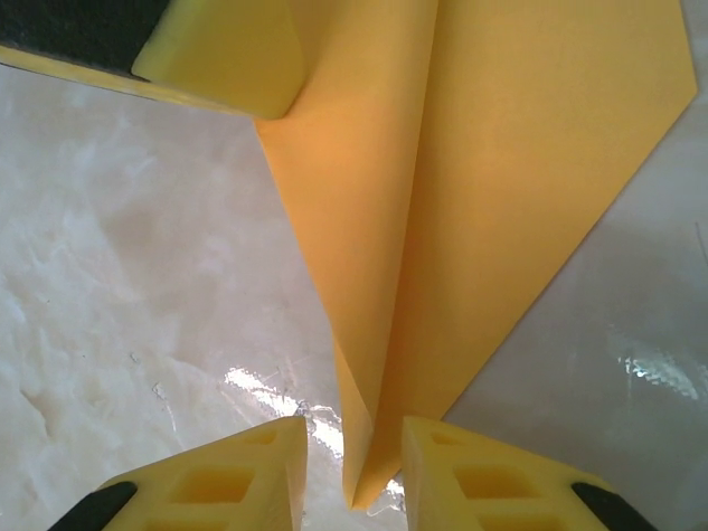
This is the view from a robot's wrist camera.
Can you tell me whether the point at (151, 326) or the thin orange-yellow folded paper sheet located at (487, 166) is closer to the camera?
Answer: the thin orange-yellow folded paper sheet located at (487, 166)
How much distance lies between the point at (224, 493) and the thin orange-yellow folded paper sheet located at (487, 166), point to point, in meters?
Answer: approx. 0.093 meters
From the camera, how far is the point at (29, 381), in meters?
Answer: approx. 0.172 meters
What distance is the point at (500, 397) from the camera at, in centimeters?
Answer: approx. 10.8 centimeters
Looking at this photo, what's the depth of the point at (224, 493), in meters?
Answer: approx. 0.071 meters
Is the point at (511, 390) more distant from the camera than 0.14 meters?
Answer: no
